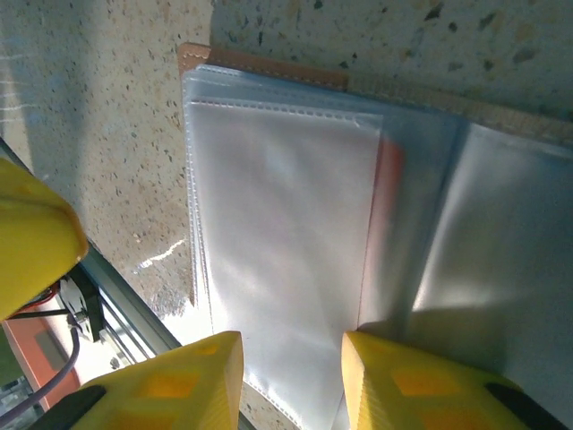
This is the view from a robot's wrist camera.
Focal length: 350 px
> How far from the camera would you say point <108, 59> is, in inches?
Approximately 5.8 inches.
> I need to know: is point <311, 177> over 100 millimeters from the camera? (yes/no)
No.
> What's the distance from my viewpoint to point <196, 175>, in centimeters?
Approximately 11.8 centimeters.
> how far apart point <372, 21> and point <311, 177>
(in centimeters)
Approximately 3.5 centimeters.
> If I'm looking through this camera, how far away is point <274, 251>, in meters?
Approximately 0.100 meters.
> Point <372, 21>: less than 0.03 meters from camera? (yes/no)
No.
